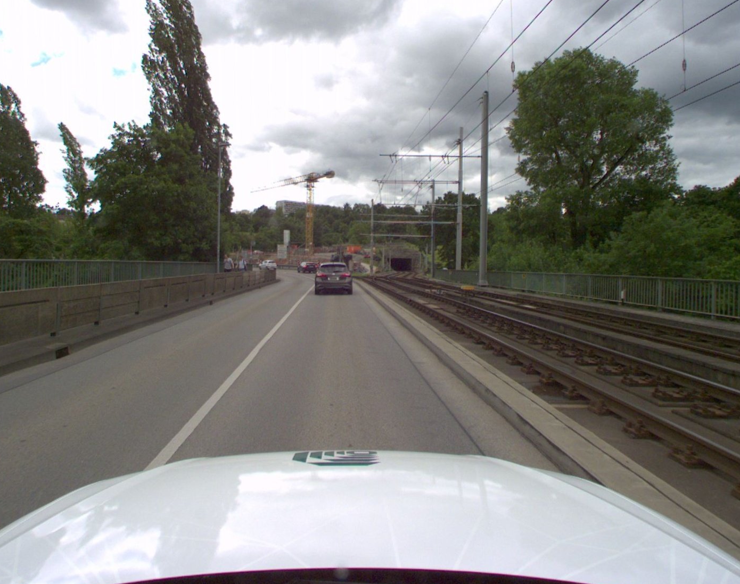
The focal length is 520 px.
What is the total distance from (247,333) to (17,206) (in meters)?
47.2

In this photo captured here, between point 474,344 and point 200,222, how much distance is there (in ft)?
86.2

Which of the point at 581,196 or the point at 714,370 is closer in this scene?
the point at 714,370

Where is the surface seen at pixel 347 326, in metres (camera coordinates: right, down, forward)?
(-0.58, 0.76, 11.98)

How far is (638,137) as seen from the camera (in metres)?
53.1

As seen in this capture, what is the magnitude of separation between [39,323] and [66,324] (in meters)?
0.84

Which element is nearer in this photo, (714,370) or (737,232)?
(714,370)

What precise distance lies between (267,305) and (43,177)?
42.4 metres

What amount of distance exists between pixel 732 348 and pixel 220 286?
16710 mm

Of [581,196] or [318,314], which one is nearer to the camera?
[318,314]

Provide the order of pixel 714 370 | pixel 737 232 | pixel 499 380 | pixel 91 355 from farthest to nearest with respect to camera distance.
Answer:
1. pixel 737 232
2. pixel 91 355
3. pixel 714 370
4. pixel 499 380

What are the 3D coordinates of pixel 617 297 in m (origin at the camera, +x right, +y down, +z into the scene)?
(8.24, 0.14, 18.23)

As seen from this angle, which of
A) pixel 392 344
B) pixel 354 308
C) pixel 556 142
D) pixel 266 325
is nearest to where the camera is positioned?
pixel 392 344

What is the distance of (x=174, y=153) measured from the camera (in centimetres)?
3028

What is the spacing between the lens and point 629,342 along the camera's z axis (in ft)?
30.2

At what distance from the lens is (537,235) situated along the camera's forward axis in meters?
57.4

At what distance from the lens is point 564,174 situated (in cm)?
5544

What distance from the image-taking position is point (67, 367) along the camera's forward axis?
7.09 m

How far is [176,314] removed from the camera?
13840 millimetres

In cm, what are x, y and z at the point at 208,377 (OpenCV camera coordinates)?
(-213, 109, 664)

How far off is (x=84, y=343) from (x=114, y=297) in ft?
7.08

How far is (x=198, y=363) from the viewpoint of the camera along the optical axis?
24.8 ft

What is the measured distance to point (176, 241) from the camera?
30.0 meters
